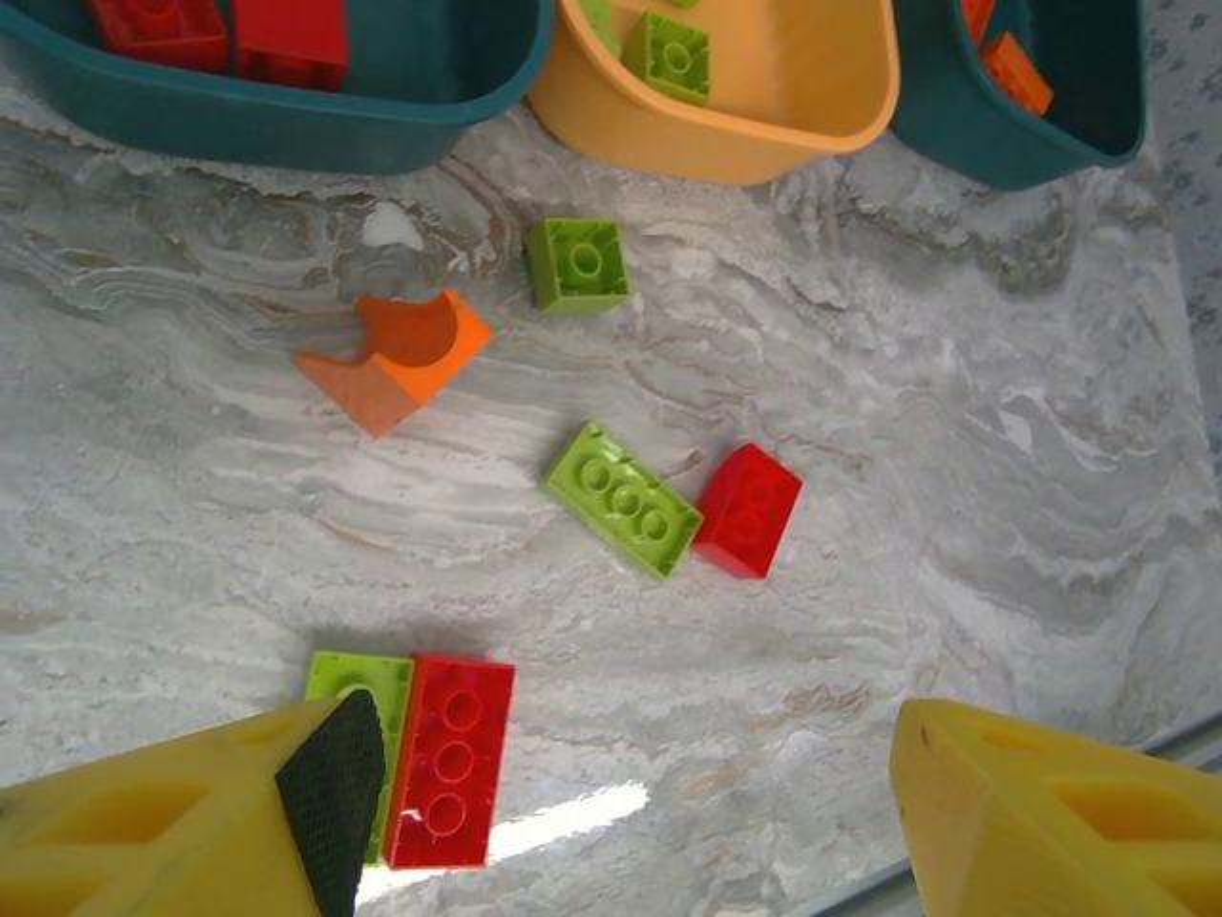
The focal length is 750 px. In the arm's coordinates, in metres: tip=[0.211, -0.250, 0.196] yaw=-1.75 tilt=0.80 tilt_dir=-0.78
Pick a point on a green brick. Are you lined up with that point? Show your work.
Green brick: at (396, 684)
Where the gripper would land if it went straight down: (361, 653)
Gap right in the image ≈ 0.011 m
Gap up in the image ≈ -0.010 m
Image right, in the arm's axes = (cos(yaw), sin(yaw)) = (cos(-1.75), sin(-1.75)) = (-0.178, -0.984)
Image up, in the arm's axes = (-sin(yaw), cos(yaw)) = (0.984, -0.178)
Move = gap right · image right + gap up · image up = 0.011 · (-0.178, -0.984) + (-0.010) · (0.984, -0.178) = (-0.012, -0.009) m
Goal = tip + move = (0.211, -0.250) + (-0.012, -0.009) = (0.199, -0.259) m
Length of the move = √((-0.012)² + (-0.009)²) = 0.015 m
Lined up (within 0.02 m)? 0.015 < 0.02, so yes
